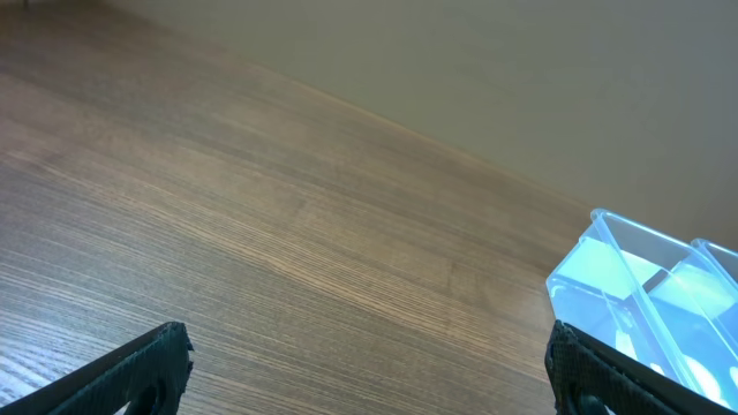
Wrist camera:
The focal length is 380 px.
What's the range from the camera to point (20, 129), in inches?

12.7

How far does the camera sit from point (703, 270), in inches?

15.5

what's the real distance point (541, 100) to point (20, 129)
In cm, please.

61.5

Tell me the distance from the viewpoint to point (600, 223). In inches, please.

14.1

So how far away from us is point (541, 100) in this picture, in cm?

55.7

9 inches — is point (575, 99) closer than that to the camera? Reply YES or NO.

NO

